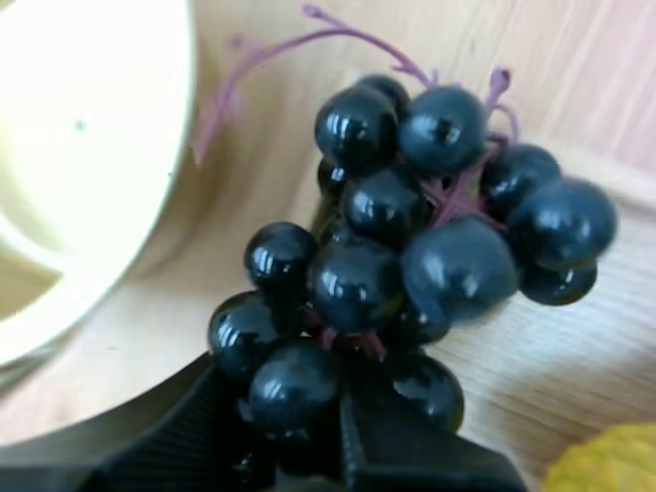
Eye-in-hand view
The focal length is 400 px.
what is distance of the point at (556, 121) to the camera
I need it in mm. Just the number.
138
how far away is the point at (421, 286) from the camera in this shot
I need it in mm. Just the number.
84
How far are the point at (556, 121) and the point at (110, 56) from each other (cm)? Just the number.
17.6
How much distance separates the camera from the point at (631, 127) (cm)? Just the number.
13.4
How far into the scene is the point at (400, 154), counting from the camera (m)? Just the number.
0.101
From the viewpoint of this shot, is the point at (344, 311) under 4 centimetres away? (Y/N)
N
